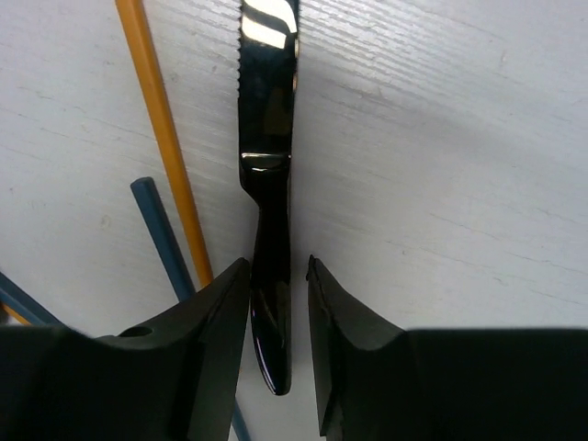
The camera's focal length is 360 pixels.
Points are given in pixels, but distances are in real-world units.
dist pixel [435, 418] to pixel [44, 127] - 6 in
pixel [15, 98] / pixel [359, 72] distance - 5 in
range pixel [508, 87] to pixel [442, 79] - 1 in
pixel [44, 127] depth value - 5 in
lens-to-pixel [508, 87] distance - 5 in
